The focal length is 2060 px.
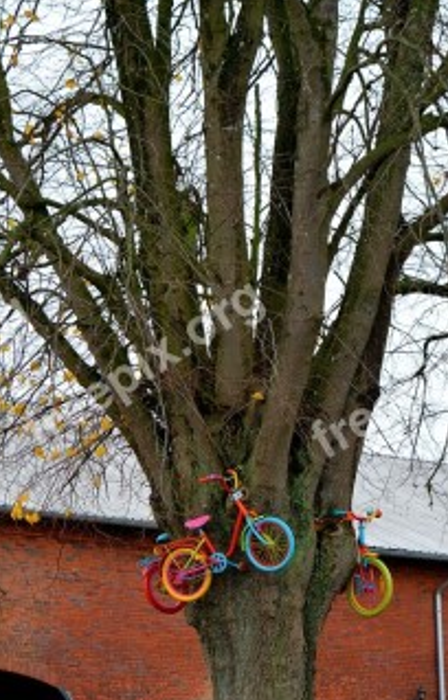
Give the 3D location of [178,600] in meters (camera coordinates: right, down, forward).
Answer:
(-0.29, 1.59, 13.00)

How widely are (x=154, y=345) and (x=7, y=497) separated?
50.8 feet

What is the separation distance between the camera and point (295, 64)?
13.5 metres

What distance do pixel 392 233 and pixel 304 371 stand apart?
124 cm

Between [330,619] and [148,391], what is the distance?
818 inches

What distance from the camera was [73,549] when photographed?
3146 centimetres

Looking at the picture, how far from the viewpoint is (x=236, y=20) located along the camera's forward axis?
524 inches

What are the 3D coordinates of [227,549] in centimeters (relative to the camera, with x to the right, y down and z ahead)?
(2, 125, 1285)

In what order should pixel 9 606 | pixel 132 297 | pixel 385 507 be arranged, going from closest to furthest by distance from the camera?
pixel 132 297
pixel 9 606
pixel 385 507

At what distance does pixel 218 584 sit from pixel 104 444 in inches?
90.1

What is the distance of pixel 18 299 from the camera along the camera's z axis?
42.5ft

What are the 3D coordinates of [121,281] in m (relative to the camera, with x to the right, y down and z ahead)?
(-0.63, -0.42, 12.70)

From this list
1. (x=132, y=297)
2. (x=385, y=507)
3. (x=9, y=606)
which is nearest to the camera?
(x=132, y=297)

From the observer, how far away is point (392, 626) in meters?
34.9

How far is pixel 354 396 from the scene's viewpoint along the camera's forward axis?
45.3 feet

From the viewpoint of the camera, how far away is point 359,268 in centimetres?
1360

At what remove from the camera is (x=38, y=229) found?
40.8 feet

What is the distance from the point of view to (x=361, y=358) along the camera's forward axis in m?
13.6

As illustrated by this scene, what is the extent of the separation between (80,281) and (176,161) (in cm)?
121

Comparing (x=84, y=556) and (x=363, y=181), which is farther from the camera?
(x=84, y=556)

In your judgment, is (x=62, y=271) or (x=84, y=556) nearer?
(x=62, y=271)

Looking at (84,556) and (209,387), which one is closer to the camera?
(209,387)

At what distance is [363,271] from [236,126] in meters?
1.28
